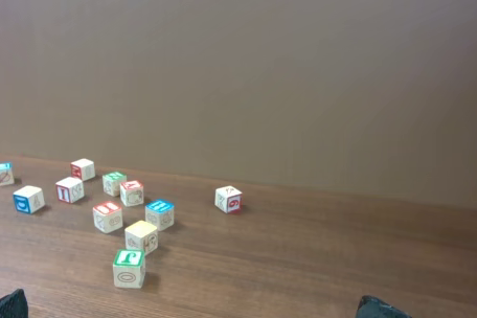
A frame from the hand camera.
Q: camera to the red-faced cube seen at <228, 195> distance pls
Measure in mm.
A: Approximately 517 mm.
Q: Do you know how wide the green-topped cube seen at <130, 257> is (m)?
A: About 0.033 m.
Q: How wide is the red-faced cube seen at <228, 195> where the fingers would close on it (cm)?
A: My estimate is 4.0 cm.
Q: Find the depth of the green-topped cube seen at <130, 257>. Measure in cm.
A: Roughly 36.5 cm.
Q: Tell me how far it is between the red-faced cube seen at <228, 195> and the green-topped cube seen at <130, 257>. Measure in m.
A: About 0.205 m apart.
